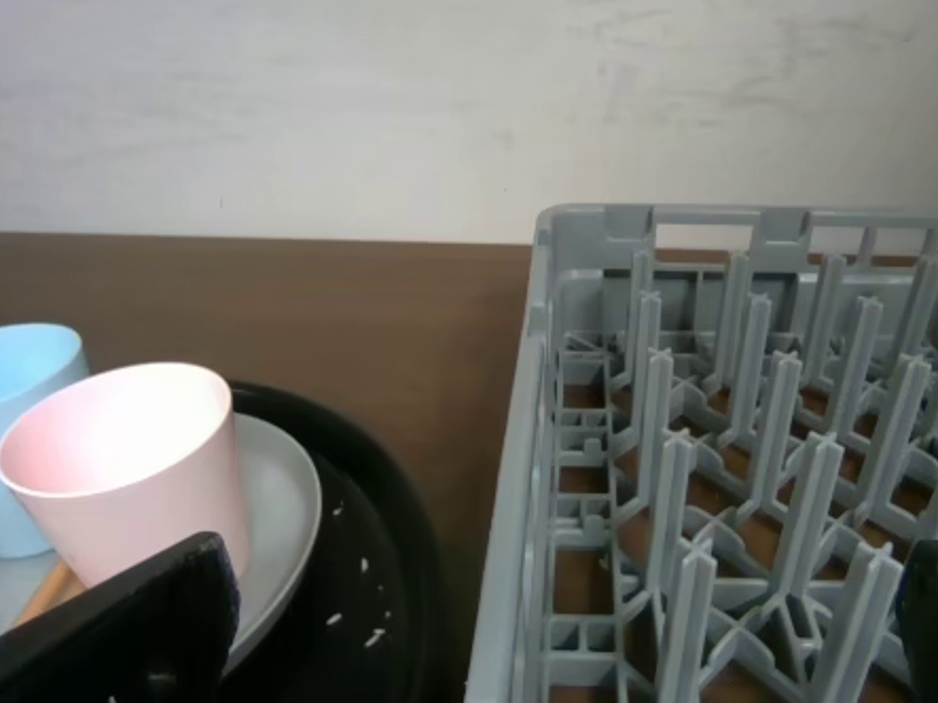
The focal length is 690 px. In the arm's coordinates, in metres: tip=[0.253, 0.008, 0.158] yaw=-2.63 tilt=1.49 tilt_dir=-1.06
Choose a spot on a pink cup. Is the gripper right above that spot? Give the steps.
Pink cup: at (119, 456)
Spot straight below the gripper: below the picture
Error right in the picture ≈ -0.182 m
Error up in the picture ≈ 0.152 m
Picture right, in the arm's axes = (cos(yaw), sin(yaw)) = (cos(-2.63), sin(-2.63)) = (-0.872, -0.490)
Picture up, in the arm's axes = (-sin(yaw), cos(yaw)) = (0.490, -0.872)
Move = error right × picture right + error up × picture up = -0.182 × (-0.872, -0.490) + 0.152 × (0.490, -0.872) = (0.233, -0.043) m
New position = tip + move = (0.253, 0.008) + (0.233, -0.043) = (0.486, -0.035) m
Length of the move = √(0.233² + (-0.043)²) = 0.237 m
Lined up (within 0.02 m)? 0.237 ≥ 0.02, so no
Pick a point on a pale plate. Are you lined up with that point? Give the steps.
Pale plate: at (282, 494)
Spot straight below the gripper: below the picture
Error right in the picture ≈ -0.135 m
Error up in the picture ≈ 0.182 m
Picture right, in the arm's axes = (cos(yaw), sin(yaw)) = (cos(-2.63), sin(-2.63)) = (-0.872, -0.490)
Picture up, in the arm's axes = (-sin(yaw), cos(yaw)) = (0.490, -0.872)
Move = error right × picture right + error up × picture up = -0.135 × (-0.872, -0.490) + 0.182 × (0.490, -0.872) = (0.207, -0.093) m
New position = tip + move = (0.253, 0.008) + (0.207, -0.093) = (0.460, -0.085) m
Length of the move = √(0.207² + (-0.093)²) = 0.227 m
Lined up (within 0.02 m)? 0.227 ≥ 0.02, so no
